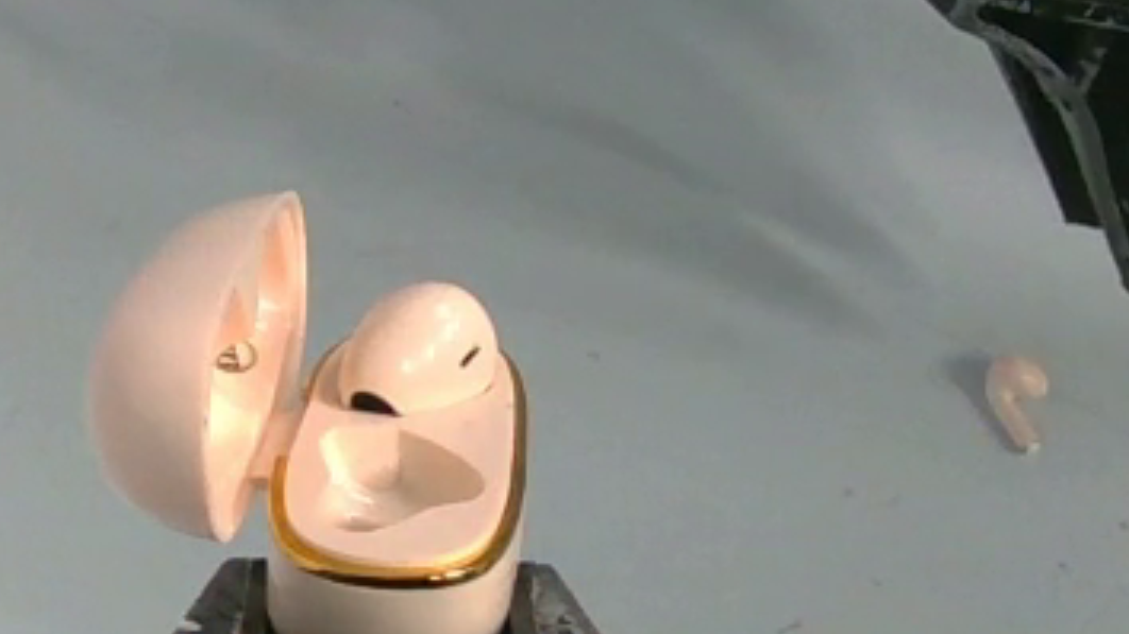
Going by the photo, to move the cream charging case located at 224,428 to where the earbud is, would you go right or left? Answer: Right
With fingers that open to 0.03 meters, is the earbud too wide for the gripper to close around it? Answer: Nope
